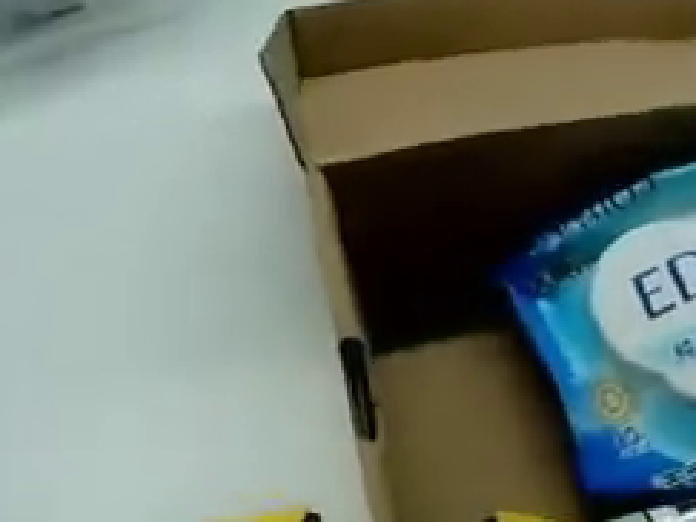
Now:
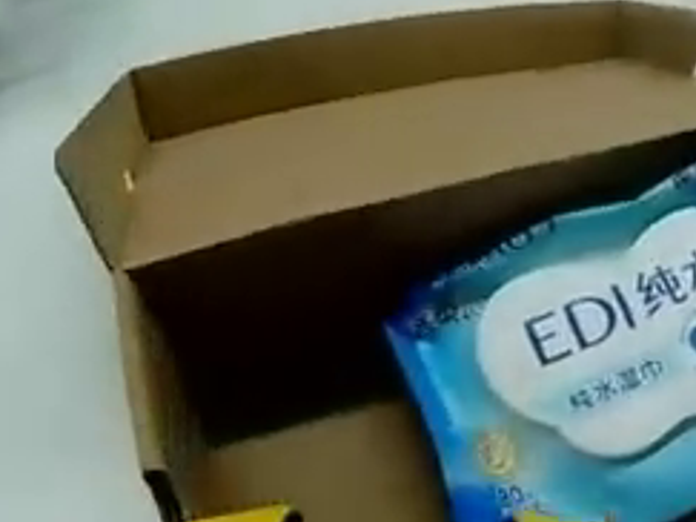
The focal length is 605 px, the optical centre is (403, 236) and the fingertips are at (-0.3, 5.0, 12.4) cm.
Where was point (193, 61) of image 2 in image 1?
[344, 6]
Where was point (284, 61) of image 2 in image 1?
[428, 12]
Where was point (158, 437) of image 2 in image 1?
[354, 312]
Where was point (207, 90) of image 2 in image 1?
[355, 34]
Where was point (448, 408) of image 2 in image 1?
[568, 360]
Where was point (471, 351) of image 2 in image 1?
[586, 305]
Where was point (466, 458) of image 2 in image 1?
[586, 405]
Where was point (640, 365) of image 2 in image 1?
out of view
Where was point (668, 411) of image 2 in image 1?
out of view
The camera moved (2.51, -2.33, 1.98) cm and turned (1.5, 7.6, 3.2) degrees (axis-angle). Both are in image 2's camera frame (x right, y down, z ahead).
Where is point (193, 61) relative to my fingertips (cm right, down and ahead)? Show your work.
In image 1: (344, 6)
Lens distortion: too large to triangulate
Depth by eye: about 28.3 cm
Right of the camera: about -10.6 cm
Down from the camera: about -8.8 cm
From the fingertips = (right, down, depth) - fingertips = (-10.6, -8.8, 28.3) - (-0.3, 5.0, 12.4) = (-10.3, -13.8, 15.9) cm
Between the fingers? no
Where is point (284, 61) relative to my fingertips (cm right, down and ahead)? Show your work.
In image 1: (428, 12)
Lens distortion: too large to triangulate
Depth by eye: about 29.8 cm
Right of the camera: about -6.1 cm
Down from the camera: about -9.0 cm
From the fingertips = (right, down, depth) - fingertips = (-6.1, -9.0, 29.8) - (-0.3, 5.0, 12.4) = (-5.8, -14.0, 17.4) cm
Between the fingers? no
